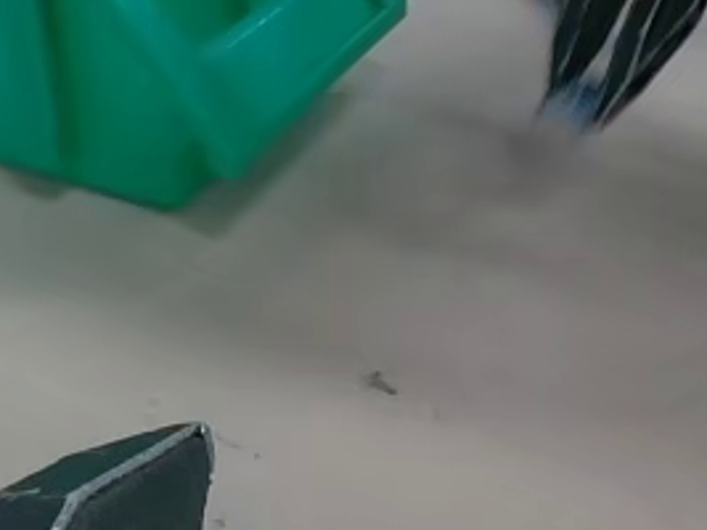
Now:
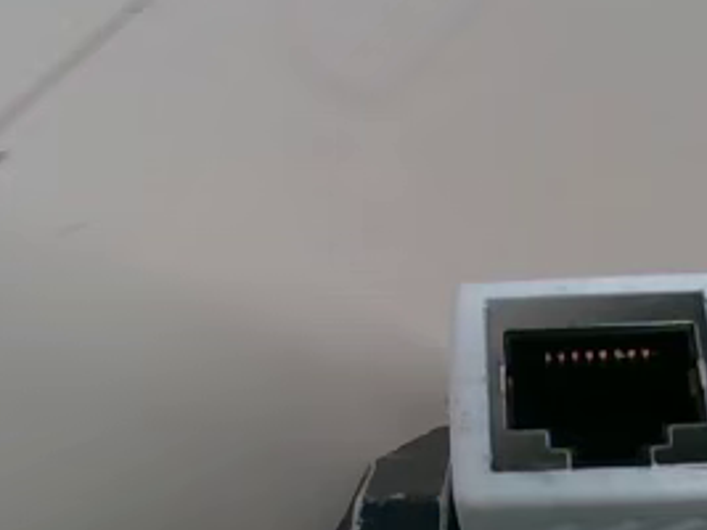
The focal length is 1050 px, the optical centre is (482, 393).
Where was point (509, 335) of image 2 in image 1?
out of view
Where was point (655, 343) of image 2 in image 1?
out of view
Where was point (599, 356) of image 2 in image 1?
out of view
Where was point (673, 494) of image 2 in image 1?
out of view
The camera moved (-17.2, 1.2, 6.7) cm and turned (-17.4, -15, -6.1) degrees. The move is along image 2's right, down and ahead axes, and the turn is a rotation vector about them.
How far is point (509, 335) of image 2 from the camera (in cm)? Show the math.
Same point in image 1: out of view, so can't triangulate
Estimated depth: about 8.0 cm
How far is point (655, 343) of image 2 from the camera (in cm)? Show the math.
Same point in image 1: out of view, so can't triangulate
Estimated depth: about 8.0 cm
